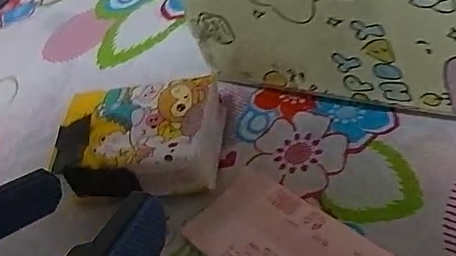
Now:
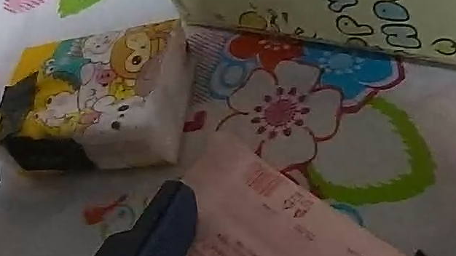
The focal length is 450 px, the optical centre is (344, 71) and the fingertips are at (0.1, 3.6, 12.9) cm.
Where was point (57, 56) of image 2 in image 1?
[107, 102]
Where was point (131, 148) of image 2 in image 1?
[180, 177]
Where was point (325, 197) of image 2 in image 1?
[335, 216]
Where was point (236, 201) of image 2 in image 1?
[263, 217]
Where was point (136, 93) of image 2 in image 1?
[182, 133]
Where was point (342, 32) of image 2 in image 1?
[348, 88]
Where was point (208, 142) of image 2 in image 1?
[239, 175]
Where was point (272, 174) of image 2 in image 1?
[293, 197]
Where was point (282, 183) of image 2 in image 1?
[302, 205]
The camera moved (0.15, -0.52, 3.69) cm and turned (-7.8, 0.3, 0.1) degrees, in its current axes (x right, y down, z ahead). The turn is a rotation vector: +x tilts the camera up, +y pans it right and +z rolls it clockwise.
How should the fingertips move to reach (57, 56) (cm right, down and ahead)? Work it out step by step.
Match in image 1: (107, 102)
Lens distortion: too large to triangulate
Depth: about 14.4 cm
Right of the camera: about -10.8 cm
Down from the camera: about -0.6 cm
From the fingertips = (right, down, depth) - fingertips = (-10.8, -0.6, 14.4) - (0.1, 3.6, 12.9) = (-10.9, -4.2, 1.5) cm
Would closing now pinch that exact spot? no
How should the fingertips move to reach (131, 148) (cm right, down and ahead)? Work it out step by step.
Match in image 1: (180, 177)
Lens distortion: too large to triangulate
Depth: about 12.8 cm
Right of the camera: about -6.7 cm
Down from the camera: about 2.4 cm
From the fingertips = (right, down, depth) - fingertips = (-6.7, 2.4, 12.8) - (0.1, 3.6, 12.9) = (-6.8, -1.2, -0.1) cm
Would closing now pinch that exact spot? no
